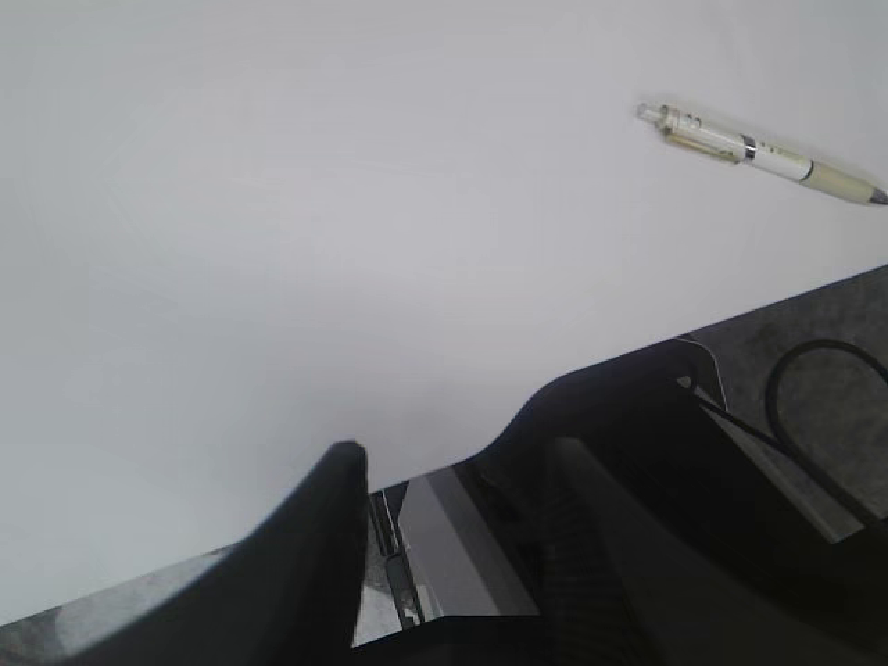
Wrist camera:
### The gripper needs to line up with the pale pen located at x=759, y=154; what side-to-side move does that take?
154 millimeters to the right

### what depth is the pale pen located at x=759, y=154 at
346 millimeters

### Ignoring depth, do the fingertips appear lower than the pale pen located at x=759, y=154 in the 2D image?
yes

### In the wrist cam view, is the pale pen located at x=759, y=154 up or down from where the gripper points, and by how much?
22 millimeters up

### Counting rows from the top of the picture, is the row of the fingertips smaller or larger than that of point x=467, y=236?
larger

